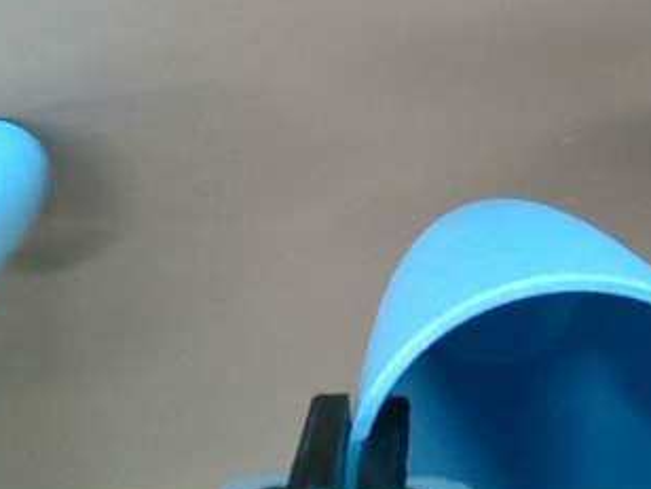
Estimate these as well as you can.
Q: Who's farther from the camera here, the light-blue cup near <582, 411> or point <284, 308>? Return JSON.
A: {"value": "point <284, 308>"}
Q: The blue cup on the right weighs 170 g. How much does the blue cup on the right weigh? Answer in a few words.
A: 170 g
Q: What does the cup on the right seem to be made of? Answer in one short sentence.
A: It seems to be made of plastic.
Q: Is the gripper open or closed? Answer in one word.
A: Closed
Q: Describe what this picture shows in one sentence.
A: Two dark gripper fingers are at the rim of a blue cup over a plain greyish-brown surface, with part of another blue object at the left edge.
